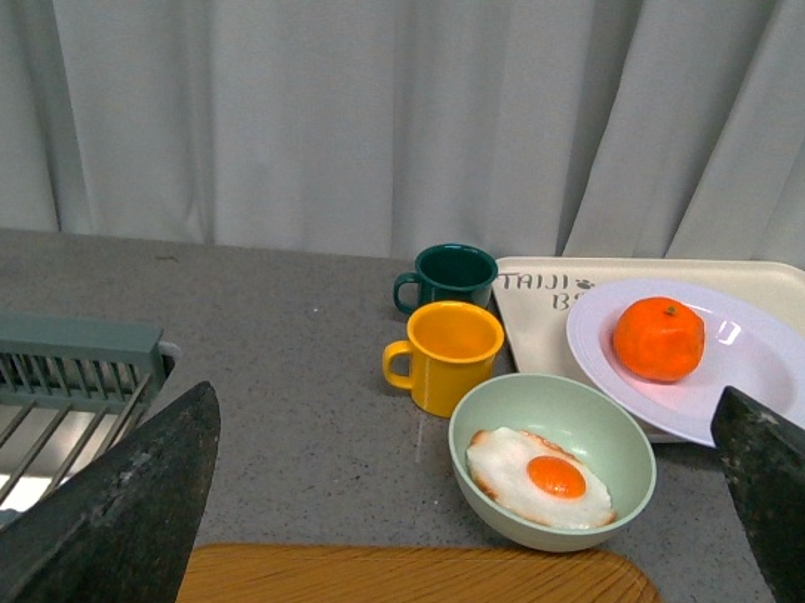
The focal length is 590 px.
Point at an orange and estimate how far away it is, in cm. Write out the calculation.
Position in the image: (660, 332)
Edges: (613, 339), (703, 339)
Span in pixels = 703 − 613 = 90 px
Real span ≈ 7.3 cm
Depth = focal length × real span / span in pixels = 590 × 7.3 / 90 = 47.9 cm
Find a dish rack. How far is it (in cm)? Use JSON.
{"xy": [37, 391], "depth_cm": 54.5}
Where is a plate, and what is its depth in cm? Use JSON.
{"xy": [755, 354], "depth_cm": 55.9}
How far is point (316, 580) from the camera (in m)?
0.343
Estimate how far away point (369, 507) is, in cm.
40.2
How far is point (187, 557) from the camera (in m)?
0.089
